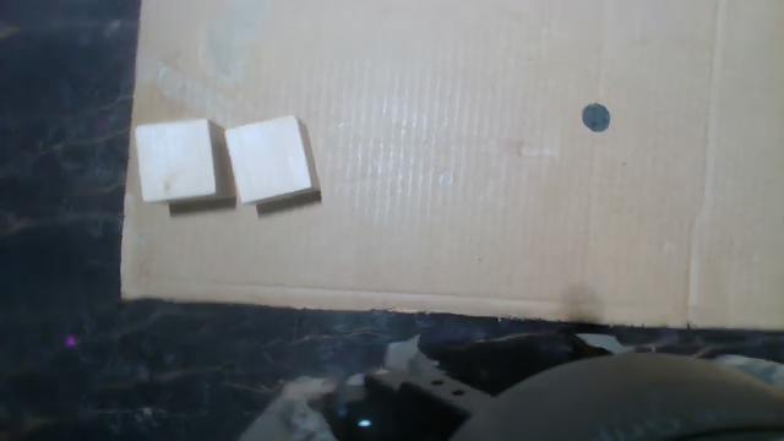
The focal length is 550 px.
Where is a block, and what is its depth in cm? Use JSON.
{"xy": [180, 147], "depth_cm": 38.0}
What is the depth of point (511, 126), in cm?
42.5
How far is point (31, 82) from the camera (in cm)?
42.7
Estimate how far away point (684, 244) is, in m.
0.426
